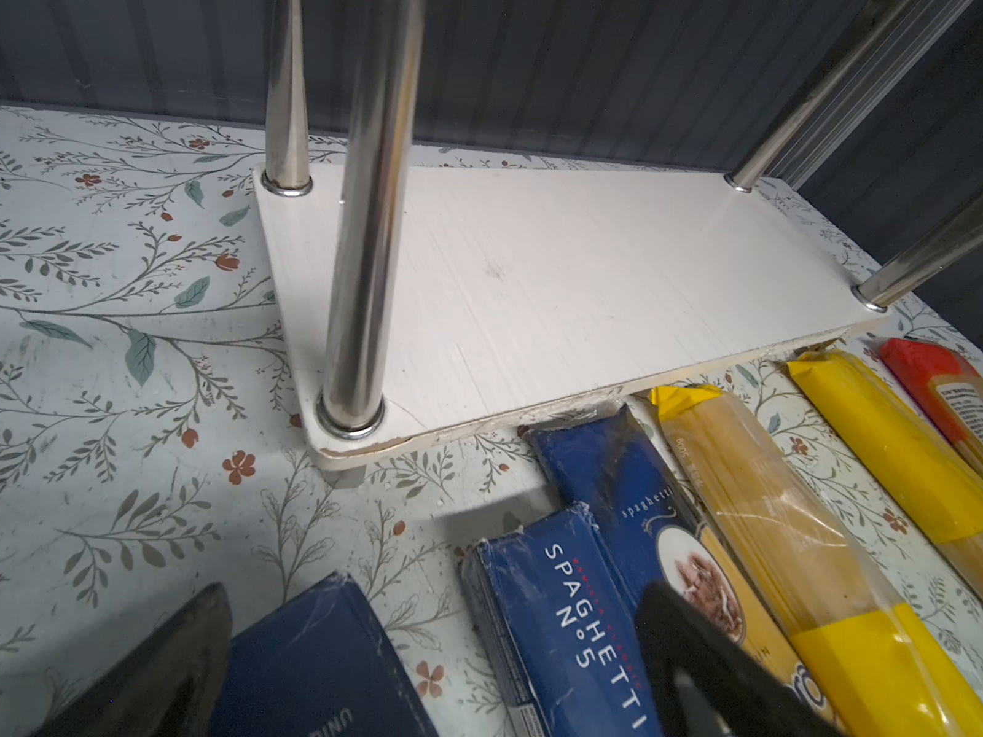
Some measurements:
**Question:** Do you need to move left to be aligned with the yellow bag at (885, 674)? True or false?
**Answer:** False.

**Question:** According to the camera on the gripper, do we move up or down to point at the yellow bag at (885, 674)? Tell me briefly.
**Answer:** Down, in its own frame.

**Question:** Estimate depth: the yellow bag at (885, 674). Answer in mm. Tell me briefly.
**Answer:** I'd say 207 millimeters.

